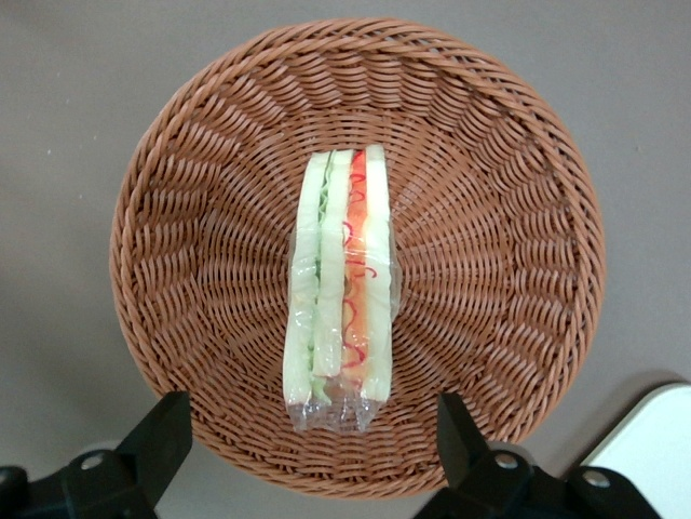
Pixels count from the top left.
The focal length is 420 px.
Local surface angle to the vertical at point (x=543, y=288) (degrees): 24
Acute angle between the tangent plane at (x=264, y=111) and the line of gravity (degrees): 26
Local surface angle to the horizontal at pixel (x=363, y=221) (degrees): 40
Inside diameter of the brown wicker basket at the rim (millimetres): 271
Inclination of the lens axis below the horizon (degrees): 78
